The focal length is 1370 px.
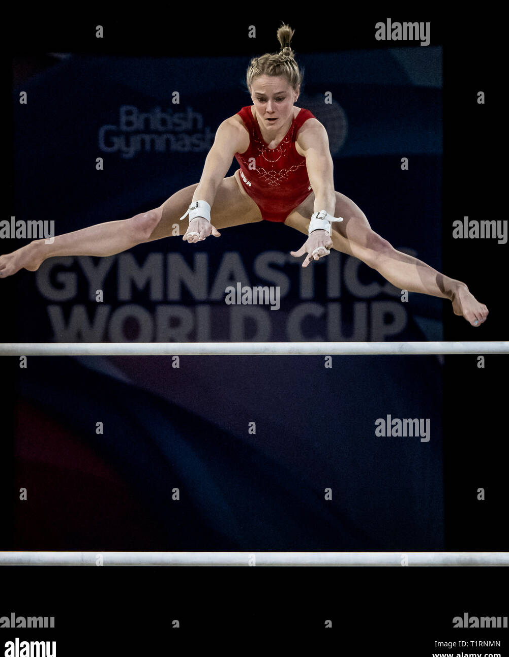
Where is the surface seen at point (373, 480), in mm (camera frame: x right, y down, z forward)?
(517, 661, 5977)

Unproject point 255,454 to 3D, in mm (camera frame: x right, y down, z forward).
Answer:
(2, 553, 6023)

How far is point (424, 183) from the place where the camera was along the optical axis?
19.6ft

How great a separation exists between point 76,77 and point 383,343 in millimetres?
2024

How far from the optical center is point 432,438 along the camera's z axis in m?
6.01

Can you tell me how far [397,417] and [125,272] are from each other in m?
1.36

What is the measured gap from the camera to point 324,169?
552 cm

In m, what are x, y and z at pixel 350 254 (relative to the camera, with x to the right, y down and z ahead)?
(0.42, -0.32, 5.93)

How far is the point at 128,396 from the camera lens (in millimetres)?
6091

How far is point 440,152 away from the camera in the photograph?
5.98 m

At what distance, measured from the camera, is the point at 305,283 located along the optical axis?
19.8 ft

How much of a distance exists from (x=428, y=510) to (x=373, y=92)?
1.84m

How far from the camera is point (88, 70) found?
6066 mm

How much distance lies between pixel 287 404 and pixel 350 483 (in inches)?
17.3

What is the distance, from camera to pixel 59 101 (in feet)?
20.0

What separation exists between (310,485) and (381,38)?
1973 millimetres

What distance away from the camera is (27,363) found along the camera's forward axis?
6.18 metres

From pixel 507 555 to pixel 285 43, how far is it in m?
2.28
